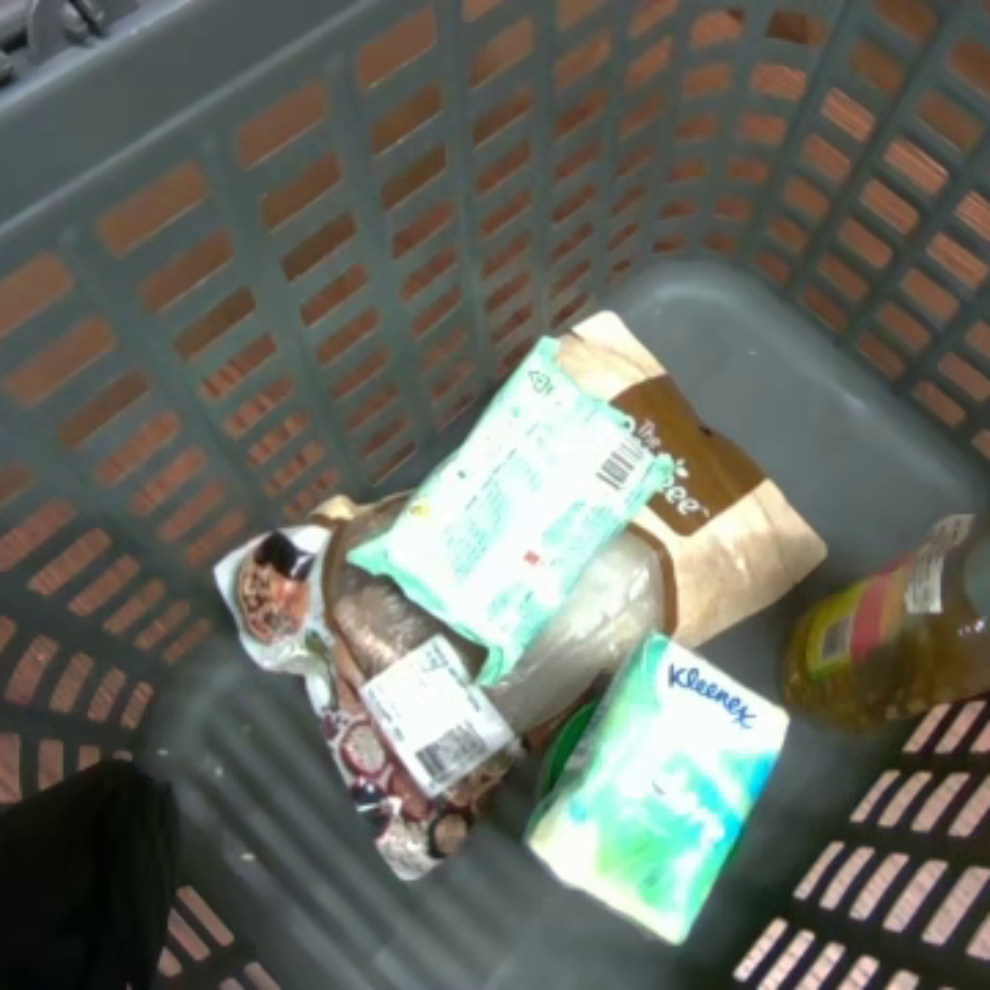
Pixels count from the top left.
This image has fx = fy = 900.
Operator: If someone meant to list the oil bottle at (906,644) and the white barcode label at (435,716) from right to left but mistakenly went left to right, which would they name first, the oil bottle at (906,644) or the white barcode label at (435,716)?
Robot: the white barcode label
Operator: If the robot grabbed at the view's centre and missed the oil bottle at (906,644), on which side of the oil bottle at (906,644) did that attempt land, right or left?
Robot: left
